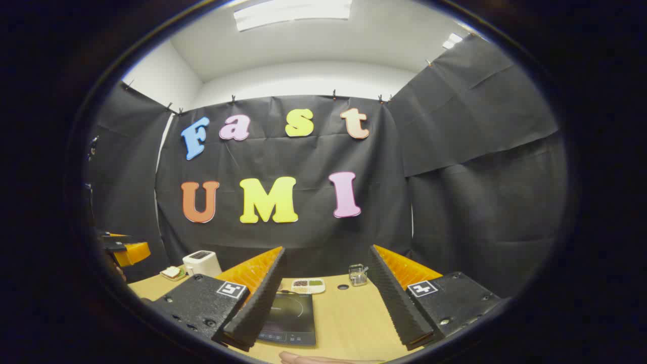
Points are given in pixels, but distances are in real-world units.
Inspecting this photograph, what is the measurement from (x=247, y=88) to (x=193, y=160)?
1.019m

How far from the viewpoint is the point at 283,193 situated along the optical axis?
0.983m

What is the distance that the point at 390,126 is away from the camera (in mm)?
1110

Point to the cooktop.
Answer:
(290,318)

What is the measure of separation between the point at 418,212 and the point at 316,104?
1.176 metres

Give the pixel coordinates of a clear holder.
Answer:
[358, 274]

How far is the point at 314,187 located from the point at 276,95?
0.994 m

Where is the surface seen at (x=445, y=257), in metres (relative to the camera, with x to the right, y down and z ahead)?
(0.649, 0.436, 0.610)

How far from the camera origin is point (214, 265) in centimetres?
64.7

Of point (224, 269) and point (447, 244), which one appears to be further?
point (224, 269)

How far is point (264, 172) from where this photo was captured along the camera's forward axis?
0.999 m

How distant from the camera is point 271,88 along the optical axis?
4.169ft

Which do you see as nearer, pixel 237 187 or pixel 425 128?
pixel 425 128

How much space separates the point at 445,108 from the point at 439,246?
0.861 meters

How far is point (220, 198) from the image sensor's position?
0.894m

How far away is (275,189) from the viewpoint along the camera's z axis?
3.231ft

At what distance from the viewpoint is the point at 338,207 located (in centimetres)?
96.5

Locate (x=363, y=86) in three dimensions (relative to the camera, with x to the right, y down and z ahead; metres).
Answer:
(0.399, -1.162, 1.353)

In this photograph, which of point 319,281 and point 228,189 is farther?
point 228,189
